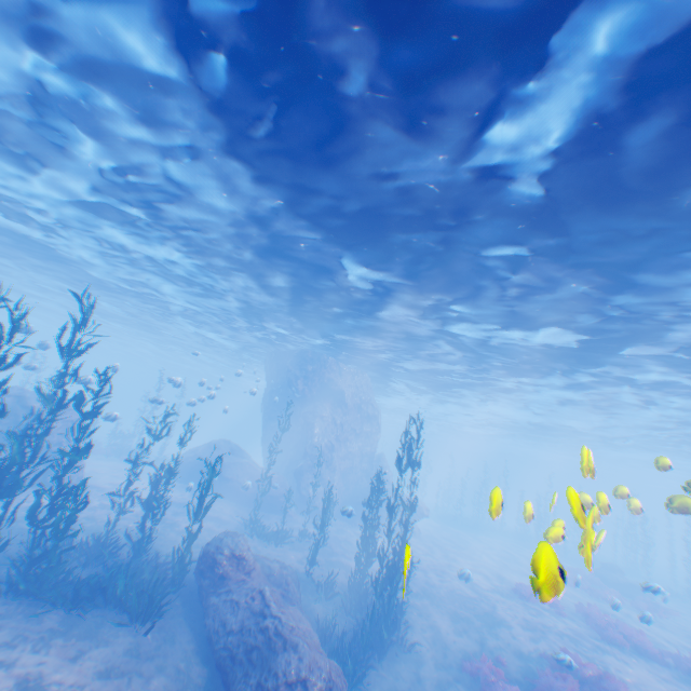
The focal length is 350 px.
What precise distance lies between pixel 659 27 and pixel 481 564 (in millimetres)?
28586

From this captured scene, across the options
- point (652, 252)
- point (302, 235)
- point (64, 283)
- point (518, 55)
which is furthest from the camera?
point (64, 283)

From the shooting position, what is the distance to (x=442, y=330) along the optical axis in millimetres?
18781

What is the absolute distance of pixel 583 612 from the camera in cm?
1862

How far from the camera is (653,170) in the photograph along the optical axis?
7.40 meters

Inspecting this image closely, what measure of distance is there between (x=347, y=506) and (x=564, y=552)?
113ft

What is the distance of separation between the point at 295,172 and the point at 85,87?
5.57 m

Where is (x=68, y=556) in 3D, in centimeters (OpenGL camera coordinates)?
(-889, -677, -1109)

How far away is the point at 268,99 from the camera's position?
26.1 feet

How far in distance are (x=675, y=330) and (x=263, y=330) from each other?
941 inches

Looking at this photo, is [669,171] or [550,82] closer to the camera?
[550,82]

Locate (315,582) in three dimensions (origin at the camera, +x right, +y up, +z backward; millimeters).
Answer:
(-1268, -10123, -14758)

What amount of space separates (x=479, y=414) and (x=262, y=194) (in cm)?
3663

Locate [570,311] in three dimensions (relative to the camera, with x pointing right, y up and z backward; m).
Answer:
(8.94, 1.35, -13.72)

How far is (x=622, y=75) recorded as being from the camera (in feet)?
19.4

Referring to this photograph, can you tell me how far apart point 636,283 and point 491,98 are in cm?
830

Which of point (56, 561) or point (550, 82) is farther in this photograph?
point (56, 561)

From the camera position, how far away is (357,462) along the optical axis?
101 feet

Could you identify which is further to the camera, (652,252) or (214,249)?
(214,249)

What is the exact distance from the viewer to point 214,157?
10.2 meters

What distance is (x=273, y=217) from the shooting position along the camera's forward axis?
40.6 feet

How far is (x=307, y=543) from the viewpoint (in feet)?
64.6

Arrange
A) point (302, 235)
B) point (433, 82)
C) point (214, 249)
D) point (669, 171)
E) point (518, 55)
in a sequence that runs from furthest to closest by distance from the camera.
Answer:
1. point (214, 249)
2. point (302, 235)
3. point (669, 171)
4. point (433, 82)
5. point (518, 55)
